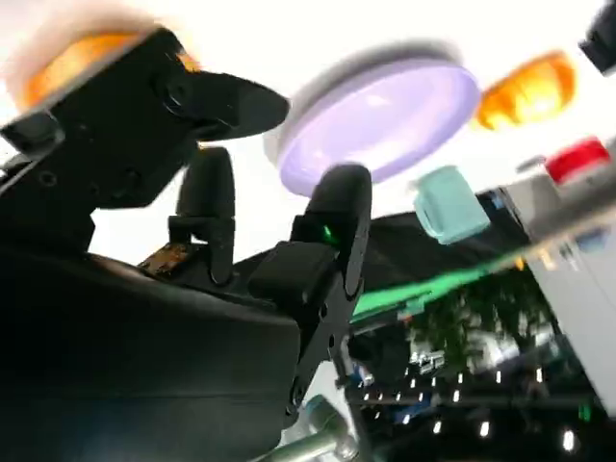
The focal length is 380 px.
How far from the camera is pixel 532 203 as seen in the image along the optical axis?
1911mm

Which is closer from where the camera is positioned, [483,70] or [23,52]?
[23,52]

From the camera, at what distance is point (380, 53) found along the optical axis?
0.881 feet

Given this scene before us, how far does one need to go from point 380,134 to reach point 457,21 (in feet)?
0.438

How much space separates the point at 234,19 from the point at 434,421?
4866mm

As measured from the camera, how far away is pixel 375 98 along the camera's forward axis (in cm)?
32.1

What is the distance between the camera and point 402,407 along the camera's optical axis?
4.410 m

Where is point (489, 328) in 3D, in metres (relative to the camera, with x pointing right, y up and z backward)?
(1.813, -0.942, -3.752)

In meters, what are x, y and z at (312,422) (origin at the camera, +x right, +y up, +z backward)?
(0.014, -0.644, -1.287)

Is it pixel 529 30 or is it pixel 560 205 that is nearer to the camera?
pixel 529 30

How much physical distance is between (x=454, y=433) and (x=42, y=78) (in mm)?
4931

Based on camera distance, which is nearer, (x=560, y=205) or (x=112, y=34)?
(x=112, y=34)

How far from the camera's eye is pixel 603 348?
2028 millimetres

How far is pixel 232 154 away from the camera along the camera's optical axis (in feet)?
1.064

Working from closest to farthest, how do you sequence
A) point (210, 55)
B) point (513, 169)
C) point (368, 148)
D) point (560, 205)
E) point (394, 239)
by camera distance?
point (210, 55), point (368, 148), point (513, 169), point (394, 239), point (560, 205)

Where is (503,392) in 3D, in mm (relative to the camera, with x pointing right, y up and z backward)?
(2111, -1703, -4031)

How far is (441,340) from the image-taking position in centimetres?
391.5

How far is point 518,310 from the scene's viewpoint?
3.603 meters

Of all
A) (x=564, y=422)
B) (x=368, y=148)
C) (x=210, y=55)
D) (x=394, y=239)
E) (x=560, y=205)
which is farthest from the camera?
(x=564, y=422)

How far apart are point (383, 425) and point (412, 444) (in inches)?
14.44

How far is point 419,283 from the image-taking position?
1056 mm

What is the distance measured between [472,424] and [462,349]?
981 millimetres

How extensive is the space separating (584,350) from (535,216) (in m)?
0.901
